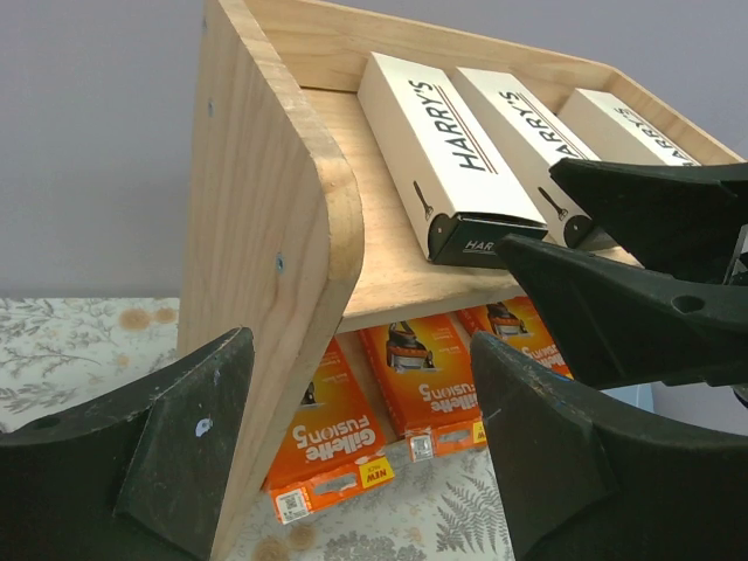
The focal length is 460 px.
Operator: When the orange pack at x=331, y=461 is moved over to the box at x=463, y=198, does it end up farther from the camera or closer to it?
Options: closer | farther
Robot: closer
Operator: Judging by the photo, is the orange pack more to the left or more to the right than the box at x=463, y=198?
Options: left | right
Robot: left
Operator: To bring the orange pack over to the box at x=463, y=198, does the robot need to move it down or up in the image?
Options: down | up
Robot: up
